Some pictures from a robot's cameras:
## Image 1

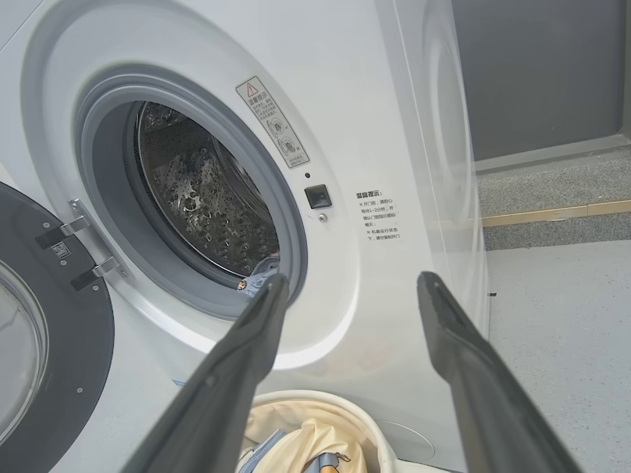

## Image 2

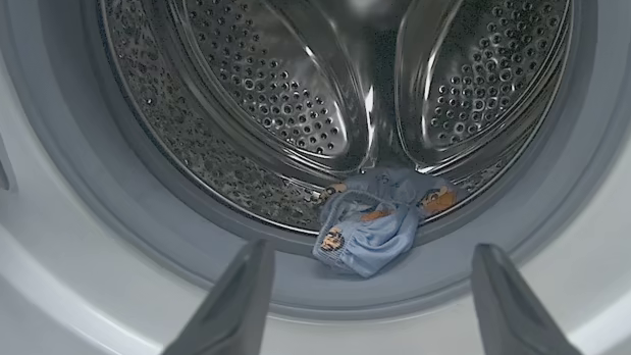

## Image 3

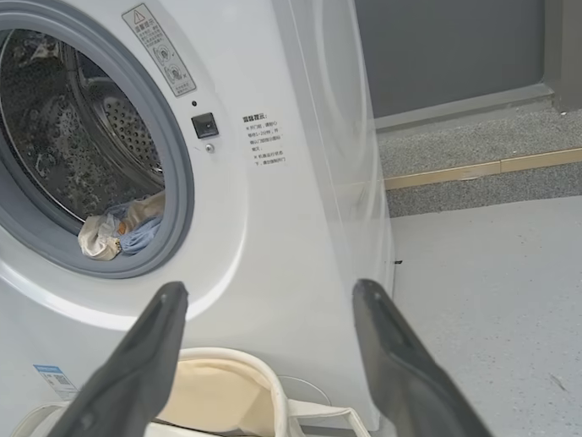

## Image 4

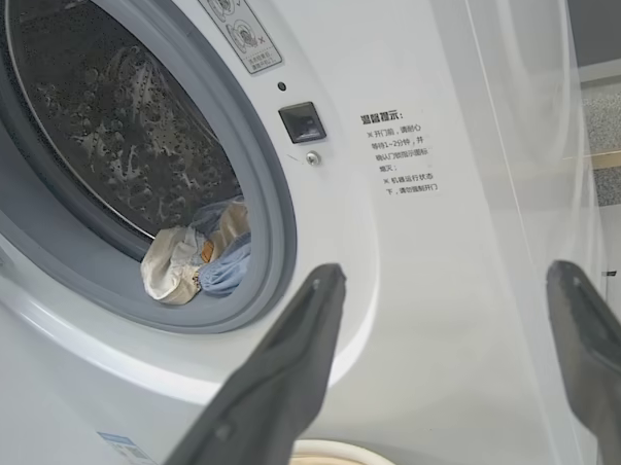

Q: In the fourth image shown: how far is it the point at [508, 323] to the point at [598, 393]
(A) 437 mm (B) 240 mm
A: (B) 240 mm
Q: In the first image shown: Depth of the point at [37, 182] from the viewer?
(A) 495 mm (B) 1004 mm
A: (A) 495 mm
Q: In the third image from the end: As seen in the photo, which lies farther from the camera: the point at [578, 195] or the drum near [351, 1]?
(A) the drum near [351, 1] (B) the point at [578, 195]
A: (A) the drum near [351, 1]
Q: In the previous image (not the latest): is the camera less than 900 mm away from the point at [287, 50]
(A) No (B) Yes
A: (B) Yes
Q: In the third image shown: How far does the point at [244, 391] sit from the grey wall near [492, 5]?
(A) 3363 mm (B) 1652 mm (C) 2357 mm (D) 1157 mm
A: (D) 1157 mm
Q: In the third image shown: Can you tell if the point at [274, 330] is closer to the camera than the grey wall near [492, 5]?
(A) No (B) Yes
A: (B) Yes
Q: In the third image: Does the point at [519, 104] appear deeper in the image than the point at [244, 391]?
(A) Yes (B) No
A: (A) Yes
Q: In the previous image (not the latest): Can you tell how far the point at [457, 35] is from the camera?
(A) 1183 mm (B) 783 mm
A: (A) 1183 mm
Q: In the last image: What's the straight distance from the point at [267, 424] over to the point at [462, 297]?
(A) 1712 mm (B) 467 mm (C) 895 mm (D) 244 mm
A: (D) 244 mm
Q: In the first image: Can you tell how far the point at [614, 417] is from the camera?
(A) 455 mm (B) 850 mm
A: (A) 455 mm
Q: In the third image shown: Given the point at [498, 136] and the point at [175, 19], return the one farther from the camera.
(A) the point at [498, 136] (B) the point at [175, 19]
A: (A) the point at [498, 136]
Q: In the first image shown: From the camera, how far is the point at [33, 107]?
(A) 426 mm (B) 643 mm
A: (A) 426 mm
